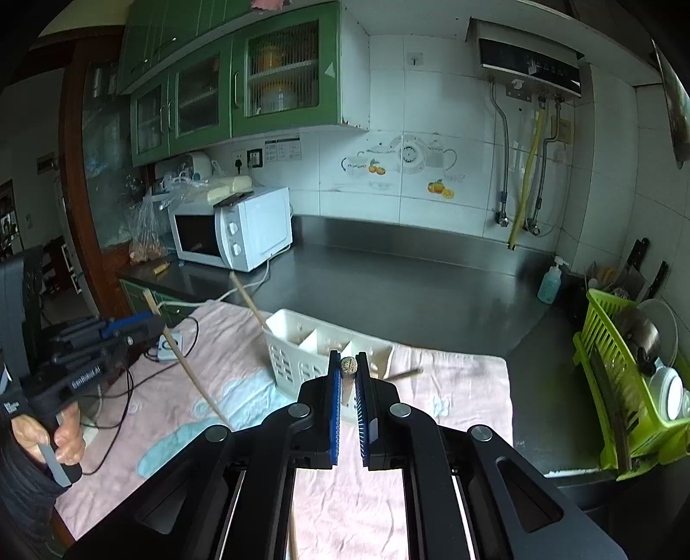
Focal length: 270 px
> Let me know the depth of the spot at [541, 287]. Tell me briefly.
Roughly 74.2cm from the viewpoint.
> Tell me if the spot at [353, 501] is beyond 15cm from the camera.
Yes
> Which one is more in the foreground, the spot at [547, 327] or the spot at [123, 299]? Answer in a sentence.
The spot at [547, 327] is nearer.
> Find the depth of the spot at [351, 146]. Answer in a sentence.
That's 89.9cm.
